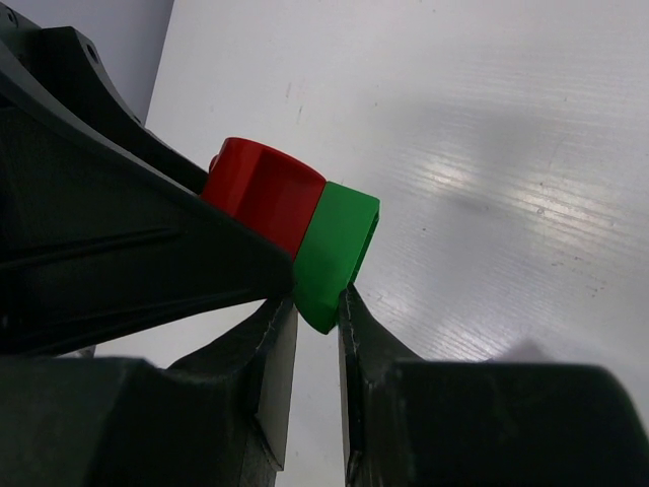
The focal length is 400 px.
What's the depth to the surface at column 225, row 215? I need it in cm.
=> roughly 10.9 centimeters
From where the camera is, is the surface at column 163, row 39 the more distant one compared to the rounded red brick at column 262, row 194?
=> yes
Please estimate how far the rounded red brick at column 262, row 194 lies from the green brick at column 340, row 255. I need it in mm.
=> roughly 31 millimeters
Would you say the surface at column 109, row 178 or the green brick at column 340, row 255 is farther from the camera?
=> the green brick at column 340, row 255
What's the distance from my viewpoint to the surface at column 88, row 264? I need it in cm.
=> roughly 9.7 centimeters
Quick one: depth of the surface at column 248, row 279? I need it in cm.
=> roughly 11.0 centimeters
